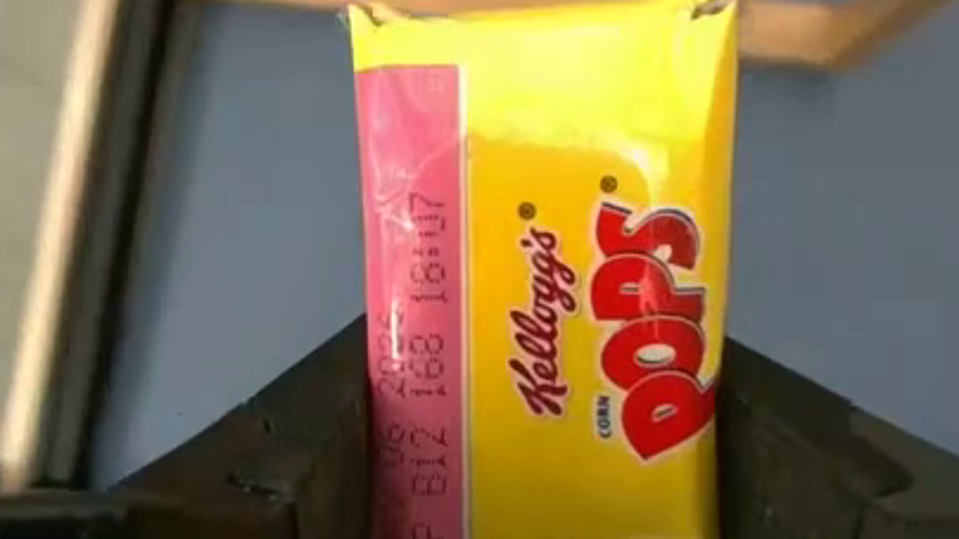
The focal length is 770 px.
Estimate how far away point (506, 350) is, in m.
0.078
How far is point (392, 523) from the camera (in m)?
0.081
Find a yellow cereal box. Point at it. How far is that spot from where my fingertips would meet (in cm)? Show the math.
Where the fingertips would meet: pixel (526, 339), depth ≈ 11.0 cm
Yellow cereal box: pixel (547, 115), depth ≈ 7.8 cm
Ahead = object depth − fingertip depth = 7.8 − 11.0 = -3.2 cm
Right of the fingertips ≈ -0.1 cm
Down from the fingertips ≈ -2.8 cm
Distance = √(ahead² + right² + down²) = √((-3.2)² + (-0.1)² + (-2.8)²) = 4.3 cm
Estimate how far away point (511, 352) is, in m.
0.078
